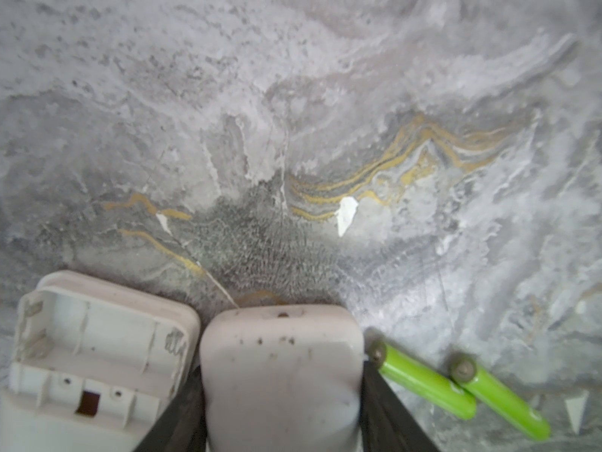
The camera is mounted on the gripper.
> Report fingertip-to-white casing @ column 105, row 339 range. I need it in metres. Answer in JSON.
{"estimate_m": 0.063}
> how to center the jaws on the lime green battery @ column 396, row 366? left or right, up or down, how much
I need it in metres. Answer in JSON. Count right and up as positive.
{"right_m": 0.043, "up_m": 0.006}
